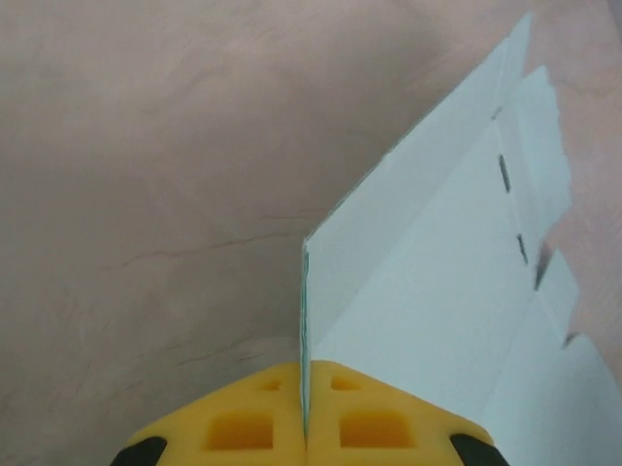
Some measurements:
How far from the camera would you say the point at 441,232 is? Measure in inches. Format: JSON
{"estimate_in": 7.7}
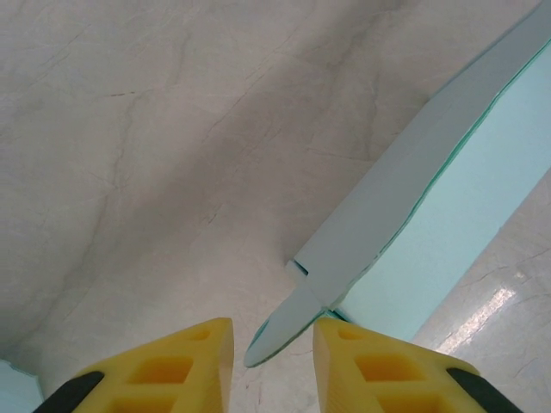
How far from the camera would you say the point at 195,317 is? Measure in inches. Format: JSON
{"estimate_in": 8.7}
